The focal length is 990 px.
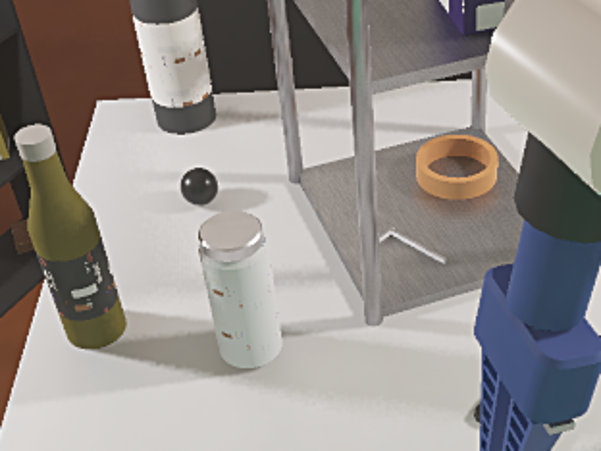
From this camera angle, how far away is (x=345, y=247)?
105.0 cm

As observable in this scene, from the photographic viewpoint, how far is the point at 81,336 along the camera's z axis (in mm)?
972

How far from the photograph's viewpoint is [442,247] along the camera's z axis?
1036 millimetres

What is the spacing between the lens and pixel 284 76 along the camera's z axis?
3.531 ft

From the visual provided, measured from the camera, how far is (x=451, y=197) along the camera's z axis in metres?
1.096

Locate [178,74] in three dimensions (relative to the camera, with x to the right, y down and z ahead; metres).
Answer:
(-0.145, -0.179, 1.212)

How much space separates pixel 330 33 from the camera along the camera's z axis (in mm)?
879

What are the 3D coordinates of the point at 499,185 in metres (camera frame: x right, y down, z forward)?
(0.225, -0.045, 1.109)

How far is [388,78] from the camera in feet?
2.674

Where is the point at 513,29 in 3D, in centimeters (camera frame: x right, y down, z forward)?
(9.9, -9.1, 46.3)

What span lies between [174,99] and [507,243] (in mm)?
455

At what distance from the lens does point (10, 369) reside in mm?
2020

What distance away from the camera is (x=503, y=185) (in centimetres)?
110.9
